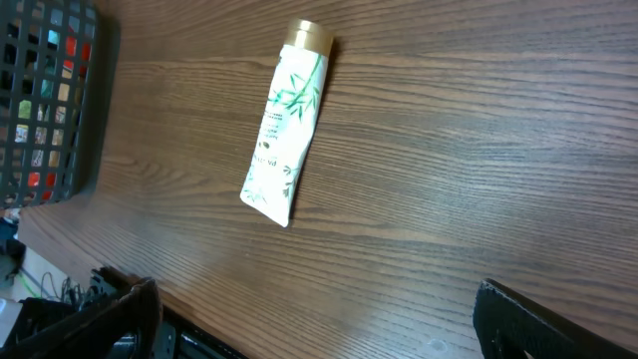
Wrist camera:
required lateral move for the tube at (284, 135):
left
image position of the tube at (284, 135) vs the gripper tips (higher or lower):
higher
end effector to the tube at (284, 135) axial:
25.7 centimeters
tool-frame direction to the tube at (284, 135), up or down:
down
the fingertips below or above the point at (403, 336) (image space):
above
